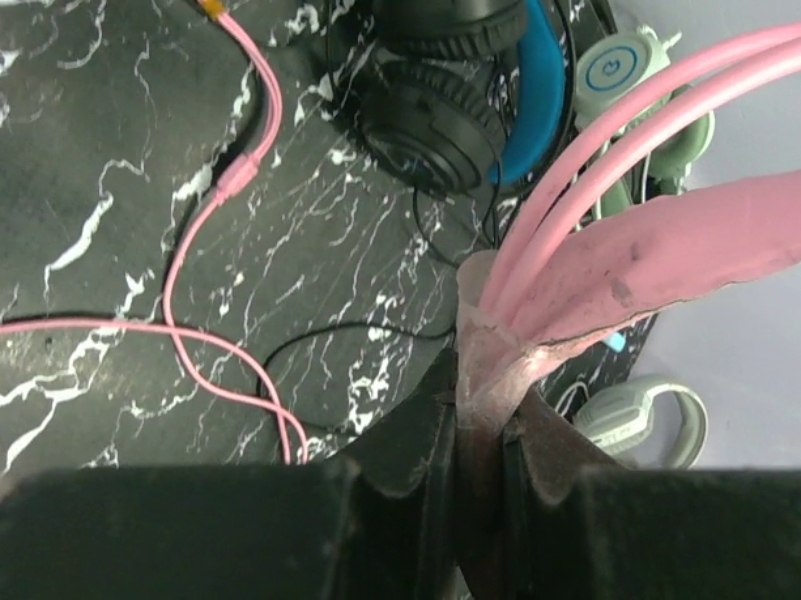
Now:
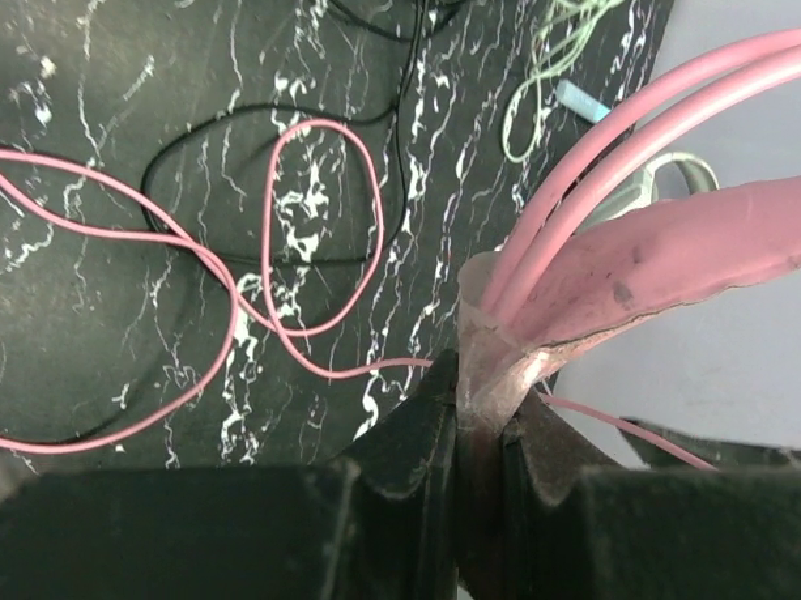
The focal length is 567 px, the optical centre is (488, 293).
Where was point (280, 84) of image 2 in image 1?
[380, 299]
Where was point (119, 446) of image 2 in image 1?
hidden
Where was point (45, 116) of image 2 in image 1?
[224, 310]
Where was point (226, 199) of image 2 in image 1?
[317, 378]
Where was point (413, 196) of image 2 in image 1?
hidden
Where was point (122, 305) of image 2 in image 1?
[219, 450]
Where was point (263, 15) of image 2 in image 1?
[383, 252]
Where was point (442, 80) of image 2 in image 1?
hidden
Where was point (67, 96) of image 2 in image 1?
[242, 298]
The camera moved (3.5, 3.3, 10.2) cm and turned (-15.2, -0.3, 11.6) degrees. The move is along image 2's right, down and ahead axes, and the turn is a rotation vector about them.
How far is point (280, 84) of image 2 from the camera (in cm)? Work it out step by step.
Same point in image 1: (380, 299)
Lens distortion: small
Corrected for the turn = (380, 299) rotated by (15.2, 0.3, -11.6) degrees = (368, 169)
Parallax in x = 368 − 280 = 88 px
Pixels from centre = 368 − 488 = -120 px
Depth = (focal length × move right − pixels from centre × move ahead) / parallax = (567 × 3.5 − (-120) × 10.2) / 88 = (1984.5 − (-1224)) / 88 = 3208.5 / 88 = 36.5 cm
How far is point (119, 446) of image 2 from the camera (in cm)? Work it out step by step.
Same point in image 1: hidden, so can't triangulate
Depth ≈ 34.5 cm
